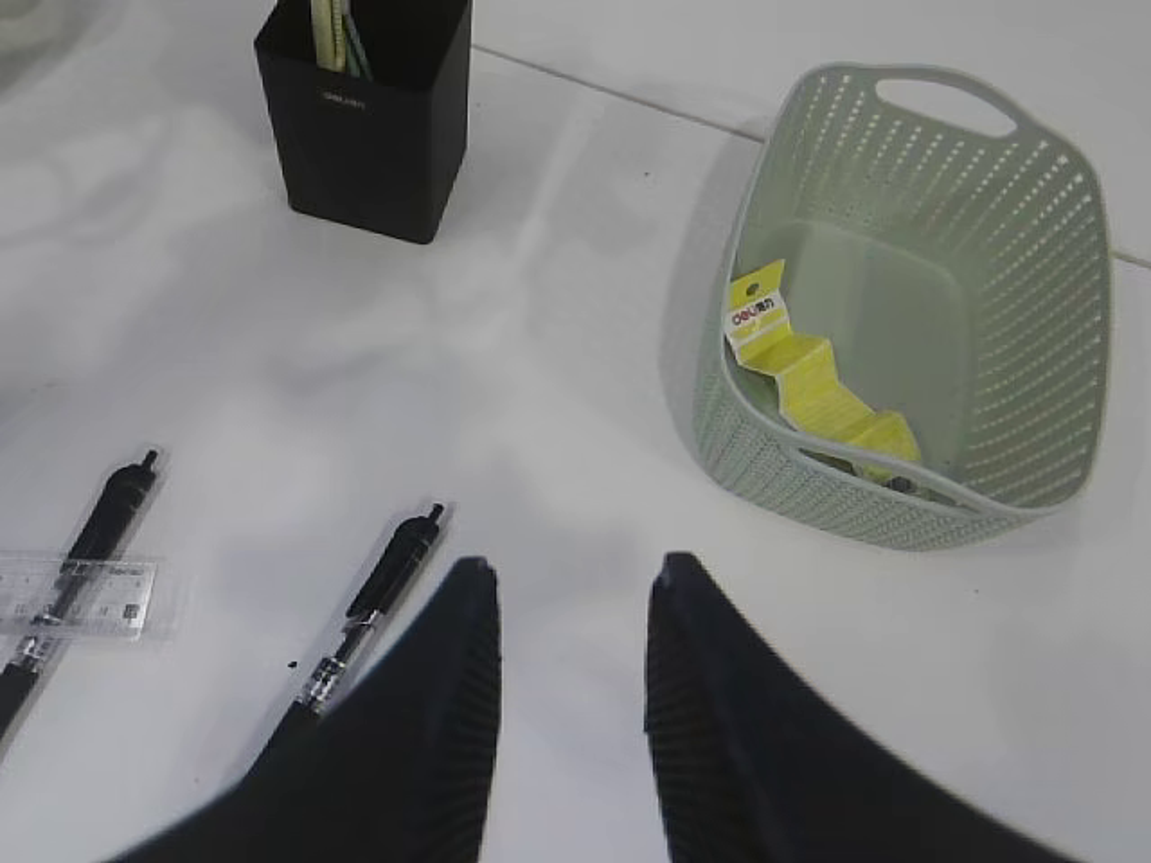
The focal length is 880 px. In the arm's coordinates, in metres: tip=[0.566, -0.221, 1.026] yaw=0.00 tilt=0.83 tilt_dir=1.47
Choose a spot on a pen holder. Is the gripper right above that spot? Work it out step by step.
Pen holder: at (369, 128)
Going straight down, the gripper lands at: (491, 705)
Offset right in the image ≈ -0.060 m
Offset up in the image ≈ 0.233 m
Image right, in the arm's axes = (cos(yaw), sin(yaw)) = (cos(0.00), sin(0.00)) = (1.000, 0.000)
Image up, in the arm's axes = (-sin(yaw), cos(yaw)) = (0.000, 1.000)
Move = offset right × image right + offset up × image up = -0.060 × (1.000, 0.000) + 0.233 × (0.000, 1.000) = (-0.060, 0.233) m
Goal = tip + move = (0.566, -0.221) + (-0.060, 0.233) = (0.506, 0.012) m
Length of the move = √((-0.060)² + 0.233²) = 0.241 m
Lined up (within 0.02 m)? 0.241 ≥ 0.02, so no
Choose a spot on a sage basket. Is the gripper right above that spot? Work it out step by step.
Sage basket: at (1060, 270)
Going straight down, the gripper lands at: (491, 705)
Offset right in the image ≈ 0.257 m
Offset up in the image ≈ 0.187 m
Image right, in the arm's axes = (cos(yaw), sin(yaw)) = (cos(0.00), sin(0.00)) = (1.000, 0.000)
Image up, in the arm's axes = (-sin(yaw), cos(yaw)) = (0.000, 1.000)
Move = offset right × image right + offset up × image up = 0.257 × (1.000, 0.000) + 0.187 × (0.000, 1.000) = (0.257, 0.187) m
Goal = tip + move = (0.566, -0.221) + (0.257, 0.187) = (0.823, -0.034) m
Length of the move = √(0.257² + 0.187²) = 0.318 m
Lined up (within 0.02 m)? 0.318 ≥ 0.02, so no
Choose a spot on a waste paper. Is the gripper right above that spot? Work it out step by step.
Waste paper: at (819, 369)
Going straight down, the gripper lands at: (491, 705)
Offset right in the image ≈ 0.154 m
Offset up in the image ≈ 0.152 m
Image right, in the arm's axes = (cos(yaw), sin(yaw)) = (cos(0.00), sin(0.00)) = (1.000, 0.000)
Image up, in the arm's axes = (-sin(yaw), cos(yaw)) = (0.000, 1.000)
Move = offset right × image right + offset up × image up = 0.154 × (1.000, 0.000) + 0.152 × (0.000, 1.000) = (0.154, 0.152) m
Goal = tip + move = (0.566, -0.221) + (0.154, 0.152) = (0.720, -0.069) m
Length of the move = √(0.154² + 0.152²) = 0.216 m
Lined up (within 0.02 m)? 0.216 ≥ 0.02, so no
